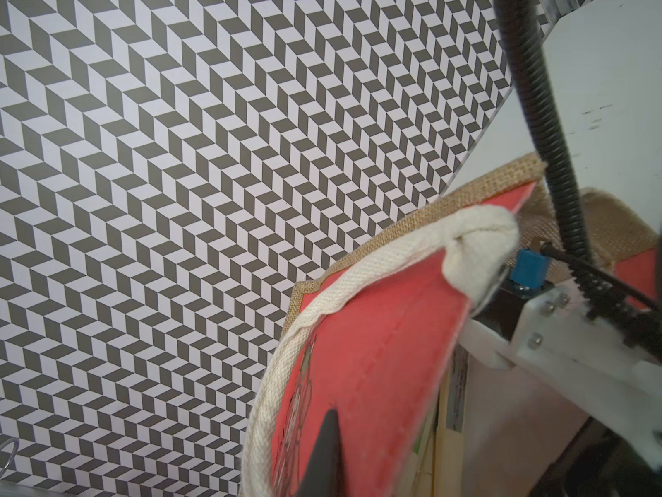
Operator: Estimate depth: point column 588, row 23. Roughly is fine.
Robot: Approx. 48 centimetres
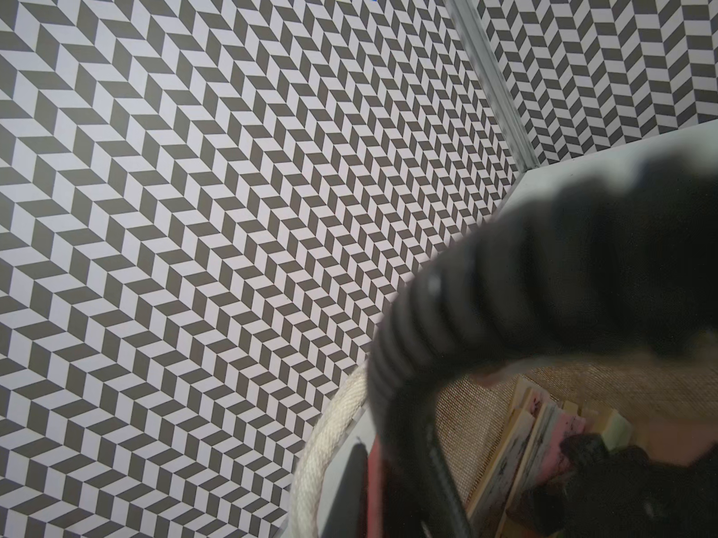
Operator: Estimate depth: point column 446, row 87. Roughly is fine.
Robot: Approx. 62 centimetres
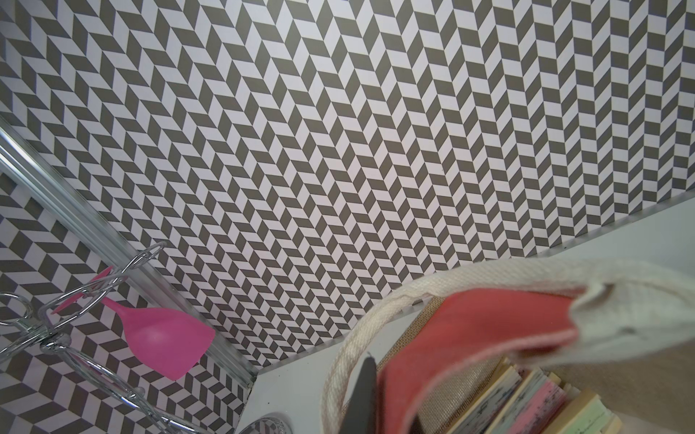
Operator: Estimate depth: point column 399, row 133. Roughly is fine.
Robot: Approx. 37 centimetres
